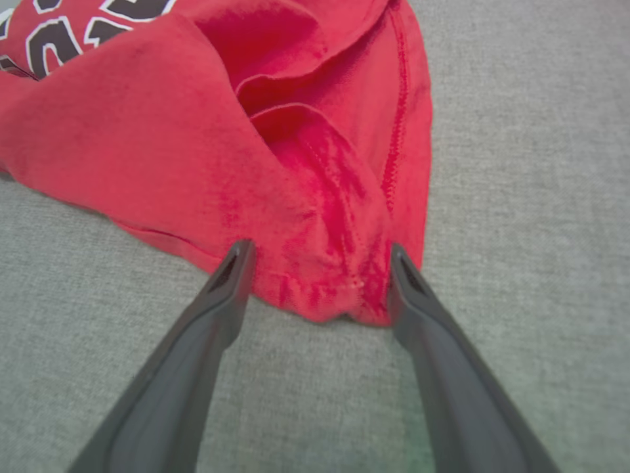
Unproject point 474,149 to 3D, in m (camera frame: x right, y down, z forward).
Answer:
(0.060, -0.033, 0.118)

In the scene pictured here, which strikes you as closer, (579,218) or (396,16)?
(579,218)

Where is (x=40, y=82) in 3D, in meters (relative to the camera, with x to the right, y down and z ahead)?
(-0.108, -0.060, 0.122)

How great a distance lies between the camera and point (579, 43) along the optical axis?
0.14m

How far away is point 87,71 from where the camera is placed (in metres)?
0.11

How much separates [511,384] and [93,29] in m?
0.22

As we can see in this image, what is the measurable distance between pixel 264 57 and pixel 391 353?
0.457 ft

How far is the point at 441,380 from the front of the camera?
0.07m

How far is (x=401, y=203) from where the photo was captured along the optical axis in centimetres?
11.0

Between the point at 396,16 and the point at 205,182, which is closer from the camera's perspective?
the point at 205,182

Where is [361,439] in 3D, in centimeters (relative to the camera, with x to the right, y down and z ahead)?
(1.2, 5.1, 8.1)

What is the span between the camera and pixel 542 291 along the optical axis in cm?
9.1

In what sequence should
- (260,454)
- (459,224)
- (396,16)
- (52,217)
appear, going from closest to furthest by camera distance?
(260,454) → (459,224) → (52,217) → (396,16)

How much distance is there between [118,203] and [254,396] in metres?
0.09

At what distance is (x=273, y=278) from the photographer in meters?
0.11

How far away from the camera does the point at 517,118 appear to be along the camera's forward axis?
4.85 inches

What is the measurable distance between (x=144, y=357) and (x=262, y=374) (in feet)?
0.13

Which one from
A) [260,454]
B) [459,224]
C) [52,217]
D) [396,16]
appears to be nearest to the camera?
[260,454]

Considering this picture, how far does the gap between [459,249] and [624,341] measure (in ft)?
0.16

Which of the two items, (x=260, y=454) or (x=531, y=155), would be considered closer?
(x=260, y=454)

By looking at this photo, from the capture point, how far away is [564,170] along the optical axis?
0.11 metres

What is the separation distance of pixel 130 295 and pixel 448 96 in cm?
14.8

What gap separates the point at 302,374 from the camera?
0.09 m
